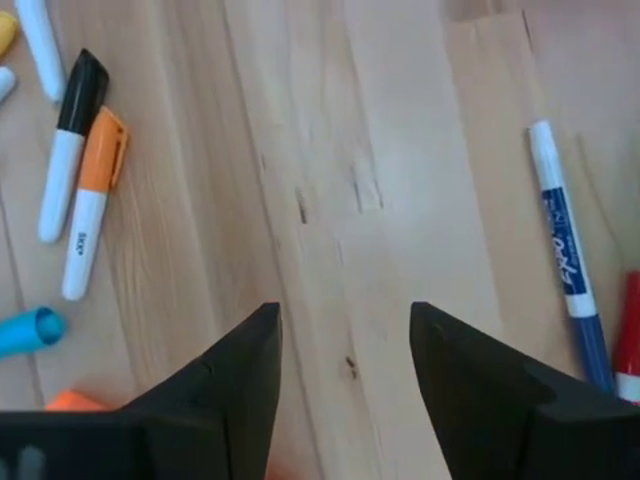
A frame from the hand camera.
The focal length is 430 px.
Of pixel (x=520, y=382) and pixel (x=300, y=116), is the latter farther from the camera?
Yes
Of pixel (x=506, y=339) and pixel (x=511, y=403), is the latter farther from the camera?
No
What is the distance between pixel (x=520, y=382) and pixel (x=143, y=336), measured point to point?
~0.177 m
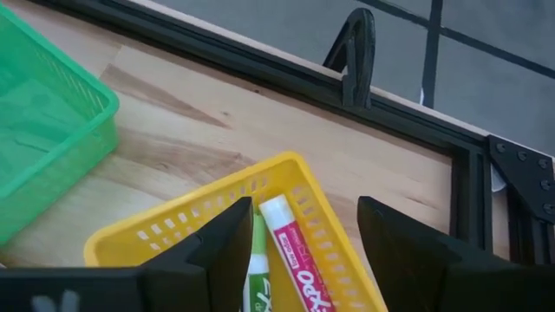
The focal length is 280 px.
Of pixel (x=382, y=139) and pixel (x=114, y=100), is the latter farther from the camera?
No
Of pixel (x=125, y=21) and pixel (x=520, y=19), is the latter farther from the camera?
Yes
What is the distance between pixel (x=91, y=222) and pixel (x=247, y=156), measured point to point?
~0.111 m
